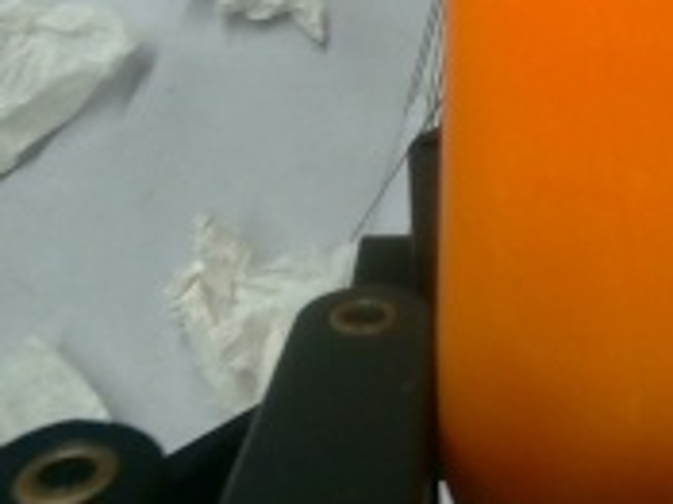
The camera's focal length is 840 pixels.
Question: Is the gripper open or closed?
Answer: I can't tell for sure, because only part of the black gripper is in view.

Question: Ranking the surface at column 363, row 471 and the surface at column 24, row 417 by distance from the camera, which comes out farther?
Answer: The surface at column 24, row 417

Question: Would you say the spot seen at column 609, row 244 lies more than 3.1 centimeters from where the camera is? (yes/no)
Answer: Yes

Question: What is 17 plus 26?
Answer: 17 plus 26 is 43.

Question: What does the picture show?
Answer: A close-up of black gripper parts beside a large smooth orange object, with crumpled white paper-like pieces on a pale grey surface.

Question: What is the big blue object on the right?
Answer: The big object on the right is orange, not blue, and too little of it shows to say what it is.

